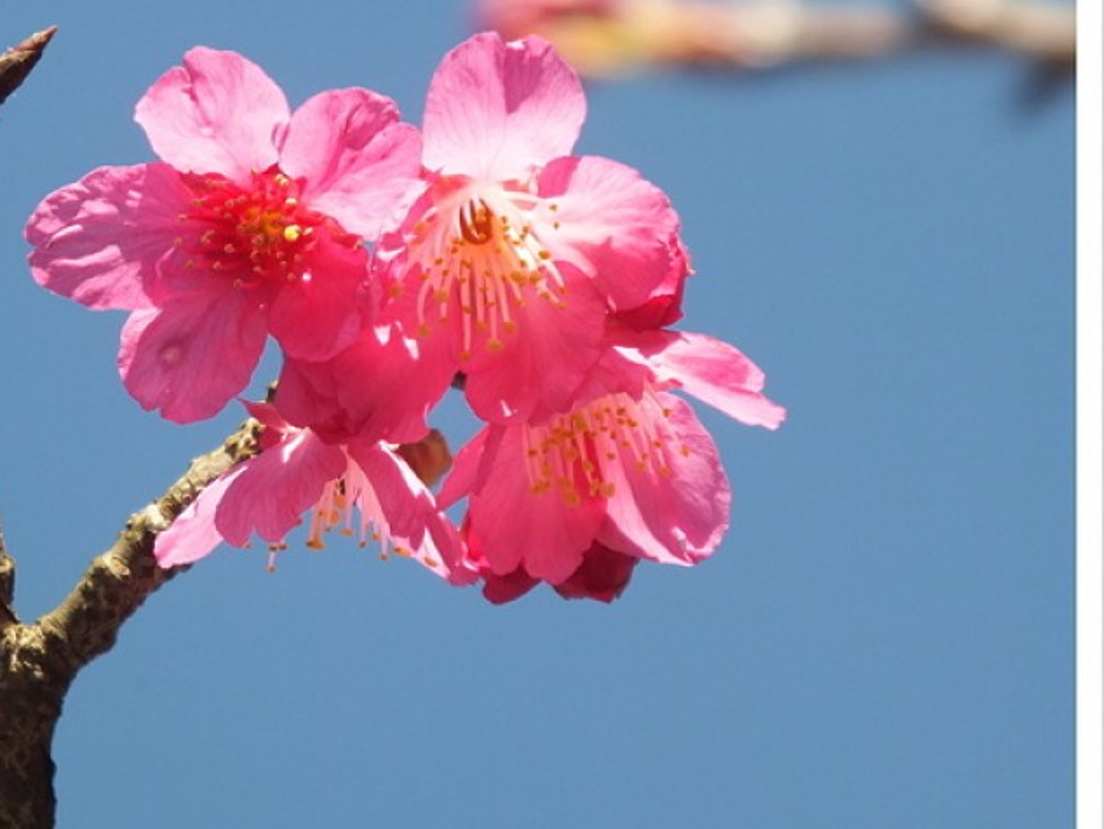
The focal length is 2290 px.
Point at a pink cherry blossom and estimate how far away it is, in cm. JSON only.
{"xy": [519, 232], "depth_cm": 16.8}
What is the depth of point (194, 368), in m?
0.17
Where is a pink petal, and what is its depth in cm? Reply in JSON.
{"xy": [364, 389], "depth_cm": 16.1}
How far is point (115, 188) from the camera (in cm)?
17.1
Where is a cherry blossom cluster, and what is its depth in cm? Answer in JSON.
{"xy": [411, 321], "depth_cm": 16.2}
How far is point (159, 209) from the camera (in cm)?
17.0
